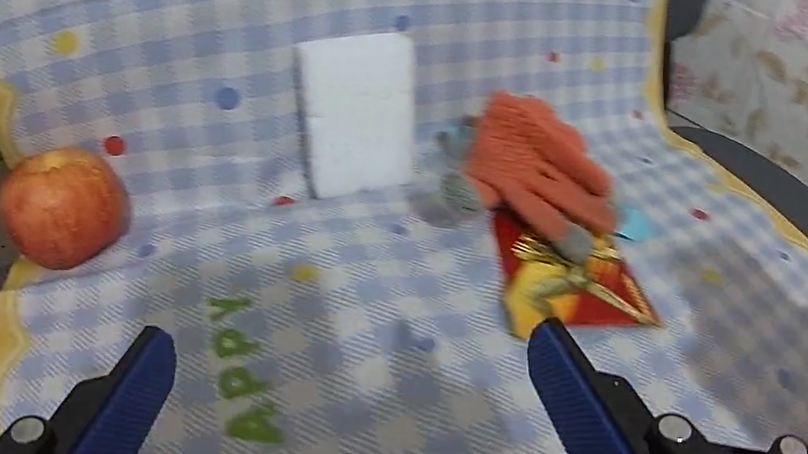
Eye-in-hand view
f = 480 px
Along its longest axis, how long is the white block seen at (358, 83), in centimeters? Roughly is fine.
10 centimeters
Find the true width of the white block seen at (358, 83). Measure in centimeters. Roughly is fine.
7 centimeters
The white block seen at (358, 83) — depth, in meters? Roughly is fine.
0.28 meters
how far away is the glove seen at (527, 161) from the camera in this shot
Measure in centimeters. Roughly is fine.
28 centimeters
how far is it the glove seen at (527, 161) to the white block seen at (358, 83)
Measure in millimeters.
115 millimeters
